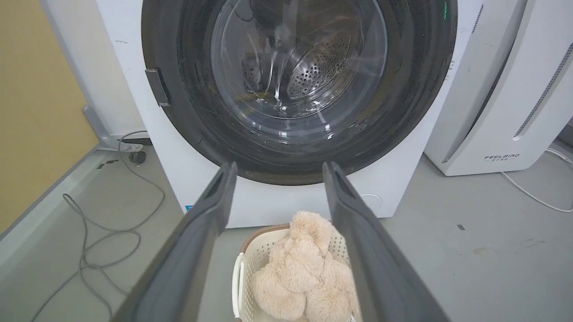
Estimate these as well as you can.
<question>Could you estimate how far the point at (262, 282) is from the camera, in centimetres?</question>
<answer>Approx. 44.8 cm</answer>
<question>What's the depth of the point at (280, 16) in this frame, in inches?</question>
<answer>Approx. 14.0 in</answer>
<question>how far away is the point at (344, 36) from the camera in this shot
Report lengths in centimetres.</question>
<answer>Approx. 38.4 cm</answer>
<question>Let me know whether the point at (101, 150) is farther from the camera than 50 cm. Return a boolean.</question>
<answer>True</answer>
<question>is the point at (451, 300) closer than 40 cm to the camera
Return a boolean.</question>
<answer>False</answer>
